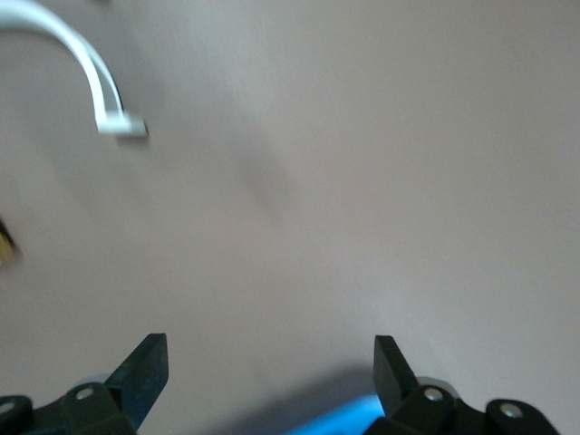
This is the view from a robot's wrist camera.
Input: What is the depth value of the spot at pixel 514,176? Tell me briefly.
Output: Looks like 28.9 cm.
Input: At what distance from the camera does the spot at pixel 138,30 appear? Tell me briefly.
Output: 26.9 cm or so.
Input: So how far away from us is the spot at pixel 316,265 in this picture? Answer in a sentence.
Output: The camera is 28.9 cm from the spot at pixel 316,265.
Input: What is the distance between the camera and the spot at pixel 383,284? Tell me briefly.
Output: Maybe 29.3 cm.
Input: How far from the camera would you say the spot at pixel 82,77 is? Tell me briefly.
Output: Maybe 27.0 cm.
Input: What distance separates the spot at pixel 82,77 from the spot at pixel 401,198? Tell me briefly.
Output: About 26.8 cm, straight-line.
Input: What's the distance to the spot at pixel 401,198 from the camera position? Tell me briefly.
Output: Somewhere near 28.7 cm.
